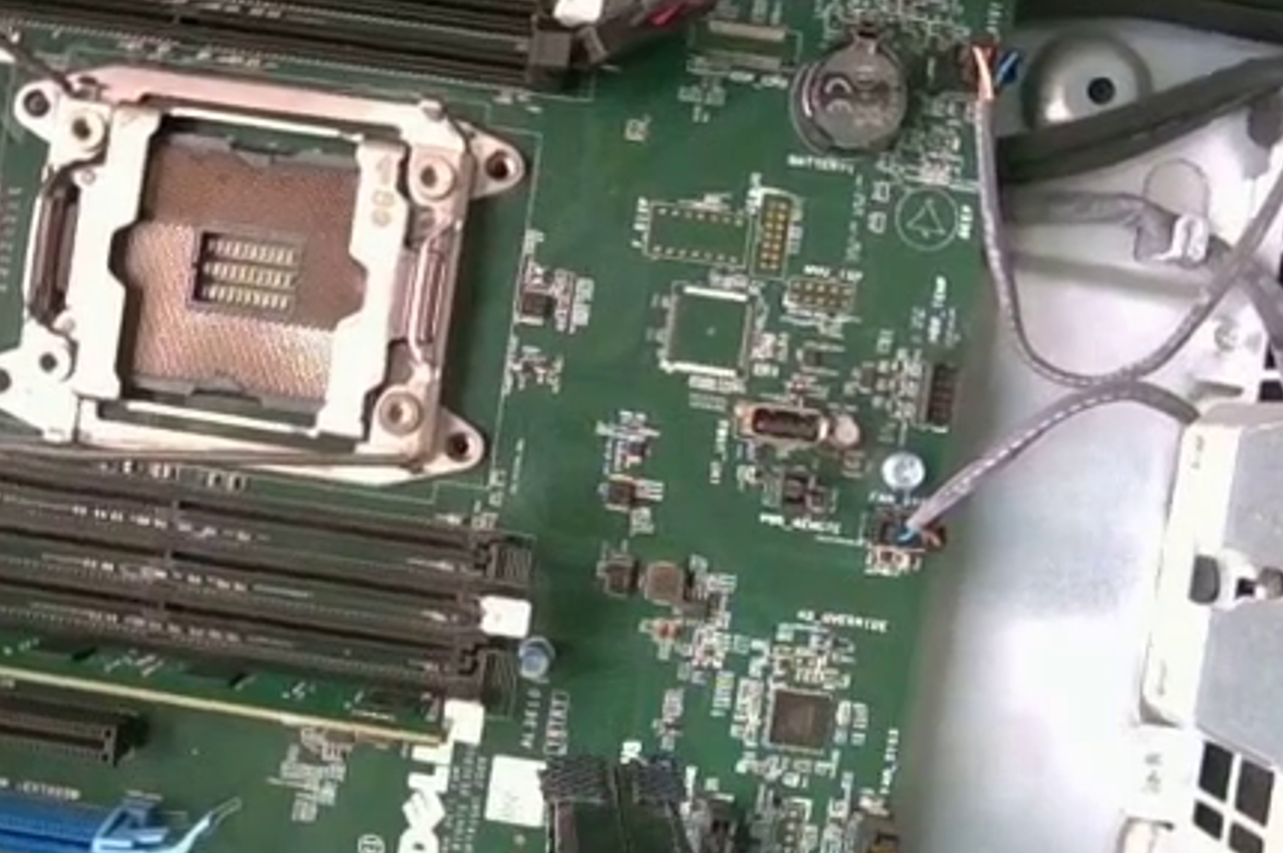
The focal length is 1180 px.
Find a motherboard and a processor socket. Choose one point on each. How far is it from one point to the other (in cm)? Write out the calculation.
Motherboard: pixel (240, 410), depth ≈ 23.6 cm
Processor socket: pixel (249, 243), depth ≈ 23.5 cm
Difference across the image ≈ 3.3 cm
Depth difference = 23.6 - 23.5 = 0.1 cm
Straight-line distance = √(difference across the image² + depth difference²) = √(3.3² + 0.1²) = 3.3 cm
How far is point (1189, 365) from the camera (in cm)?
24.7
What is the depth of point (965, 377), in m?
0.24
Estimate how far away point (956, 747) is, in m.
0.25
